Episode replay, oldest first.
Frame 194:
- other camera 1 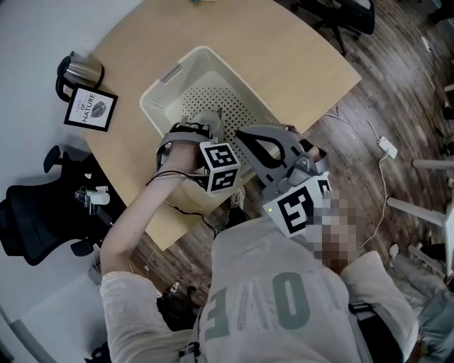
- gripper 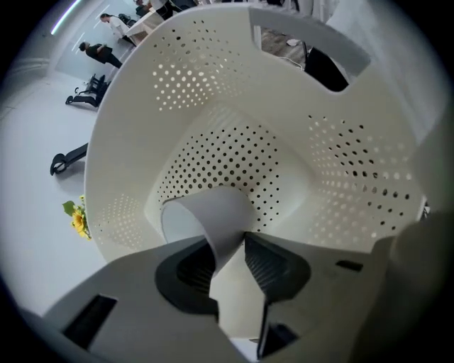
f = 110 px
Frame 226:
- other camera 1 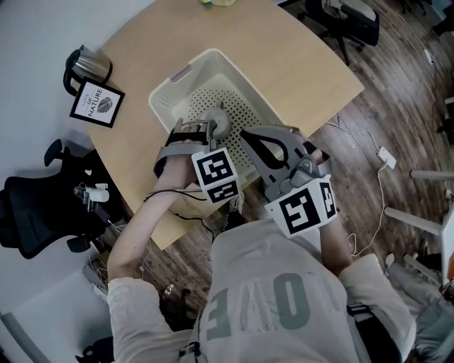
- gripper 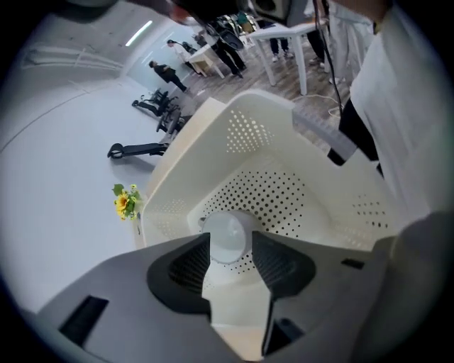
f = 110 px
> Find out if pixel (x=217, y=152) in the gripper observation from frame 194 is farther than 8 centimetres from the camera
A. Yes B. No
A.
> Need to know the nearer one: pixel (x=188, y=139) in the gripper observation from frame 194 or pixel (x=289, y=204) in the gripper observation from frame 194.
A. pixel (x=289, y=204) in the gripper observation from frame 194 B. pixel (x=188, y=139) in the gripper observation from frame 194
A.
